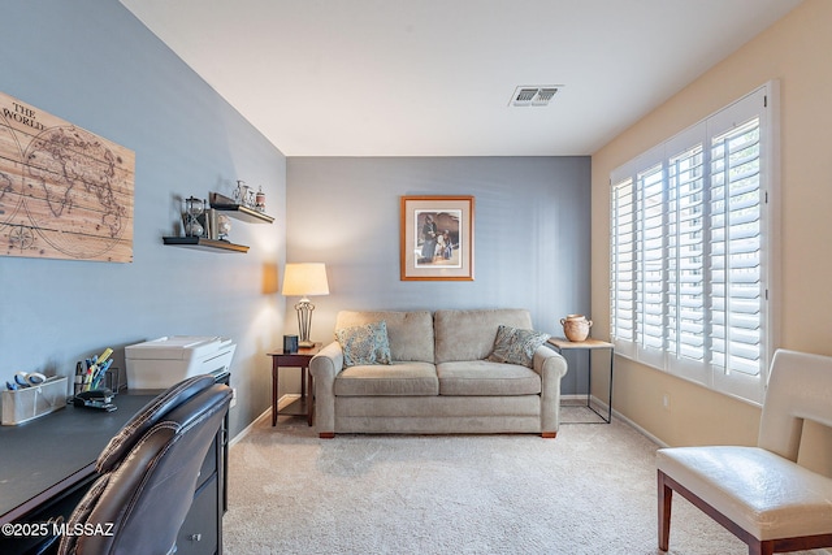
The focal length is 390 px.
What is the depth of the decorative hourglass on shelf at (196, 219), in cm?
243.9
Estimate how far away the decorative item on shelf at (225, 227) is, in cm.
265.0
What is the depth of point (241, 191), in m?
3.137
